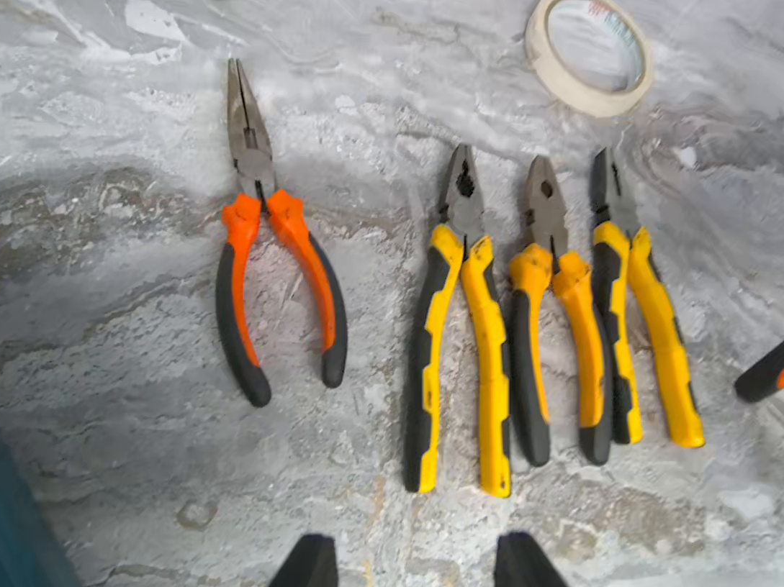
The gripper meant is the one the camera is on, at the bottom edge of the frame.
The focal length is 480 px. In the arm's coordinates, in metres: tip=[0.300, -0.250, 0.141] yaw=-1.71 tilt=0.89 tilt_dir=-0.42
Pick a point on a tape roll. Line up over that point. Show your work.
Tape roll: at (587, 3)
Spot straight below the gripper: (321, 525)
Error right in the picture ≈ 0.172 m
Error up in the picture ≈ 0.332 m
Picture right, in the arm's axes = (cos(yaw), sin(yaw)) = (cos(-1.71), sin(-1.71)) = (-0.139, -0.990)
Picture up, in the arm's axes = (-sin(yaw), cos(yaw)) = (0.990, -0.139)
Move = error right × picture right + error up × picture up = 0.172 × (-0.139, -0.990) + 0.332 × (0.990, -0.139) = (0.305, -0.216) m
Goal = tip + move = (0.300, -0.250) + (0.305, -0.216) = (0.605, -0.466) m
Distance to move = √(0.305² + (-0.216)²) = 0.374 m
Lined up before the move (within 0.02 m)? 0.374 ≥ 0.02, so no
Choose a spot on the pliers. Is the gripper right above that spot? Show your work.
Pliers: at (261, 198)
Spot straight below the gripper: (321, 525)
Error right in the picture ≈ -0.041 m
Error up in the picture ≈ 0.137 m
Picture right, in the arm's axes = (cos(yaw), sin(yaw)) = (cos(-1.71), sin(-1.71)) = (-0.139, -0.990)
Picture up, in the arm's axes = (-sin(yaw), cos(yaw)) = (0.990, -0.139)
Move = error right × picture right + error up × picture up = -0.041 × (-0.139, -0.990) + 0.137 × (0.990, -0.139) = (0.141, 0.022) m
Goal = tip + move = (0.300, -0.250) + (0.141, 0.022) = (0.441, -0.228) m
Distance to move = √(0.141² + 0.022²) = 0.143 m
Lined up (within 0.02 m)? 0.143 ≥ 0.02, so no
